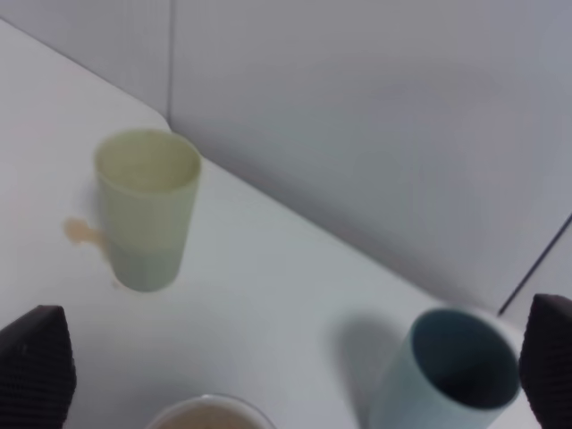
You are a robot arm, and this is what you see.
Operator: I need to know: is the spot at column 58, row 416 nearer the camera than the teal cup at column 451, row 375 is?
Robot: Yes.
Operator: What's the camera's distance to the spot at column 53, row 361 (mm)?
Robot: 98 millimeters.
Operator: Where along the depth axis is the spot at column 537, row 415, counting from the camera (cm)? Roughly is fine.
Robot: 11 centimeters.
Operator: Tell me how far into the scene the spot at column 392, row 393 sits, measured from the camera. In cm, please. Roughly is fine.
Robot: 30 centimeters.
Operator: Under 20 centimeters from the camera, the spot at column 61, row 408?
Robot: Yes.
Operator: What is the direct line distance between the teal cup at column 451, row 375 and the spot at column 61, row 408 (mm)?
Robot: 286 millimeters.
